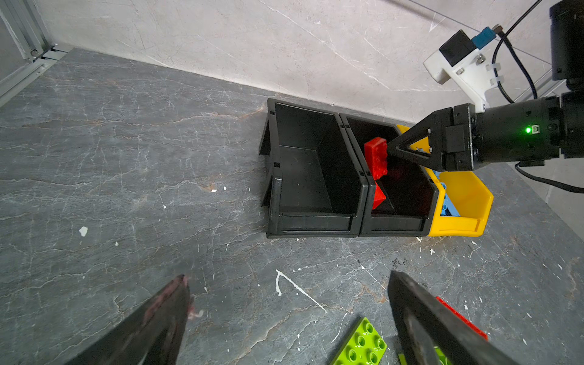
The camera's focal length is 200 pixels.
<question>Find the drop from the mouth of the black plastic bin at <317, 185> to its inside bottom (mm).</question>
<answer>76 millimeters</answer>
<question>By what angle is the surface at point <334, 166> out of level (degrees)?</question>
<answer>89 deg</answer>
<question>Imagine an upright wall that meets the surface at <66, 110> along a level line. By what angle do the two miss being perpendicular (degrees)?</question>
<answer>0 deg</answer>
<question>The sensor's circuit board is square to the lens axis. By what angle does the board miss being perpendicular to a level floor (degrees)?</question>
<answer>48 deg</answer>
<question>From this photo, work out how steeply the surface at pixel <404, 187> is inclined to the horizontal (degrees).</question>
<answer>89 deg</answer>
